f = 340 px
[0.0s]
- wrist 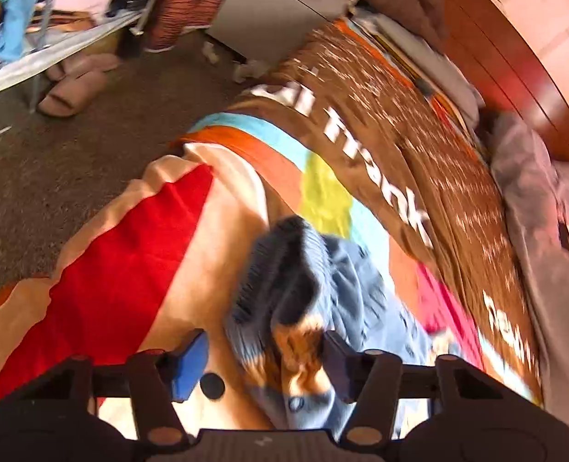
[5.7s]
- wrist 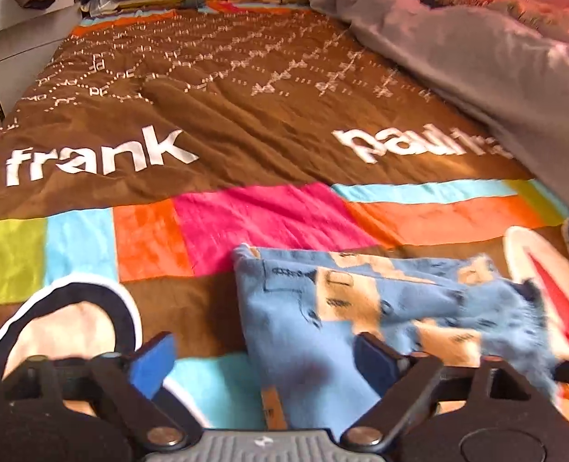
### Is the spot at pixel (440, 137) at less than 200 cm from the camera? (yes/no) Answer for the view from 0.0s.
Yes.

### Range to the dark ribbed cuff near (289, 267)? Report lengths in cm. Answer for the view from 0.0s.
16.3 cm.

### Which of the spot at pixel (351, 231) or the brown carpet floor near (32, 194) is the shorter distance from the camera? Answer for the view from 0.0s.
The spot at pixel (351, 231).

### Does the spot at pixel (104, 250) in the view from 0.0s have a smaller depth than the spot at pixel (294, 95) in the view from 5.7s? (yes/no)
Yes.

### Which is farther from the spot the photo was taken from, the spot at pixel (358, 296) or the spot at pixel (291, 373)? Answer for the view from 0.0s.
The spot at pixel (358, 296).

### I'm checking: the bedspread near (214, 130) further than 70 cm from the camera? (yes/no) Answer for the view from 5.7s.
No.

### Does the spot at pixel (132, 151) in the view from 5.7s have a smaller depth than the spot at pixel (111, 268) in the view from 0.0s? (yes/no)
No.

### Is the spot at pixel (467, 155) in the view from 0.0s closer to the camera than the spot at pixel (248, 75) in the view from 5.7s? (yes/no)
No.

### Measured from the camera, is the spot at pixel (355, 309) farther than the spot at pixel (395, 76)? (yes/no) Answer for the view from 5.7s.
No.

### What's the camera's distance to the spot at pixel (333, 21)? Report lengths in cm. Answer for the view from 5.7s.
84.2 cm.

